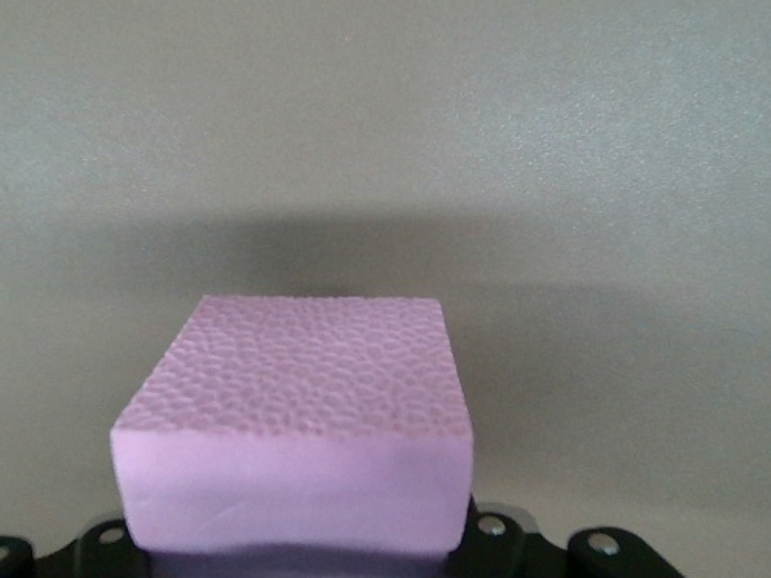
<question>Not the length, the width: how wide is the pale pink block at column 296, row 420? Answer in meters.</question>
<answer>0.058 m</answer>
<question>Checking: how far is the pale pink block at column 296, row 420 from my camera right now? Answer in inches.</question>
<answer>3.9 in</answer>
